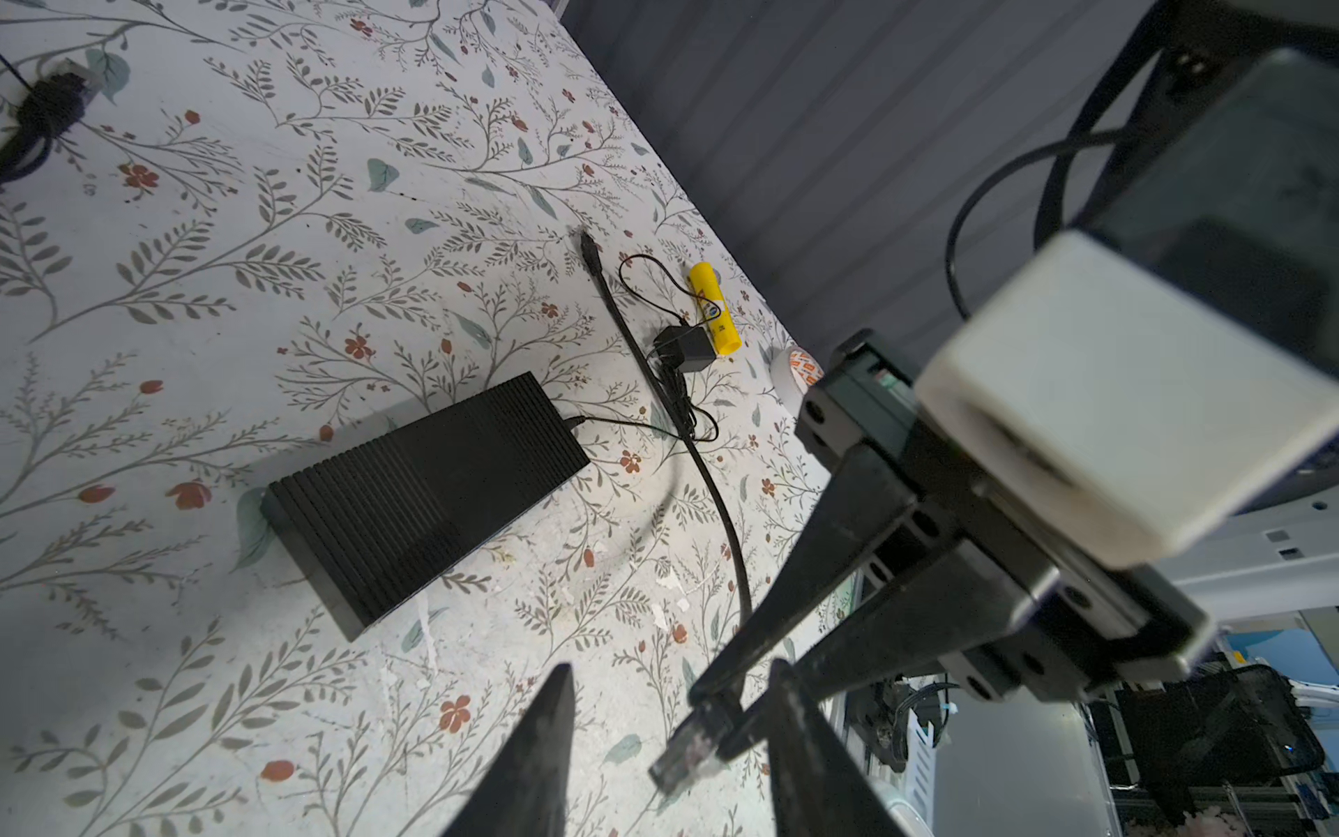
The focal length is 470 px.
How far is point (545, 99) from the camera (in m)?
0.493
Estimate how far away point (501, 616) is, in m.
0.246
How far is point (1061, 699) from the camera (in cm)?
12.4
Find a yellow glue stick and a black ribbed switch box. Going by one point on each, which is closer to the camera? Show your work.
Yellow glue stick: pixel (704, 283), depth: about 50.4 cm
Black ribbed switch box: pixel (379, 518), depth: about 20.6 cm
Comparison: 20.6 < 50.4
Closer: black ribbed switch box
